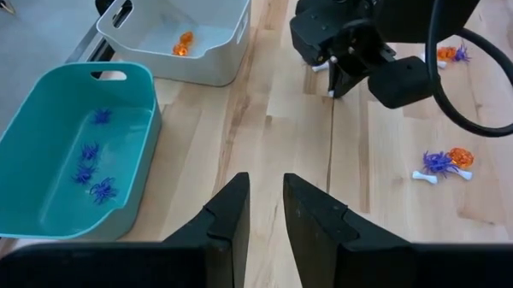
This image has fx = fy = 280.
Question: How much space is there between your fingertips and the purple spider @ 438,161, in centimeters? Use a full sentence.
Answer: The distance separating the purple spider @ 438,161 from the fingertips is 29.5 centimeters.

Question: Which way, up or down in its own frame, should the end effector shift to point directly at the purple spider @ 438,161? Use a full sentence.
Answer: In the gripper frame, pointing straight at the purple spider @ 438,161 requires the gripper to move down.

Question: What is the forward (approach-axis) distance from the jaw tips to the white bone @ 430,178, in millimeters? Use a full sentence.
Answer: Counting only the direction the gripper points, the white bone @ 430,178 is ahead of the jaw tips by 175 millimeters.

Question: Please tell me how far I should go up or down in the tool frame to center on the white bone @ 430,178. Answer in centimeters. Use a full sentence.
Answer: For the arm to point straight at the white bone @ 430,178, its up/down shift in the gripper's own frame is 9.2 centimeters down.

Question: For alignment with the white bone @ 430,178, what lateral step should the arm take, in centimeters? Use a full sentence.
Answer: The left/right gap between the gripper fingers and the white bone @ 430,178 measures 19.9 centimeters right.

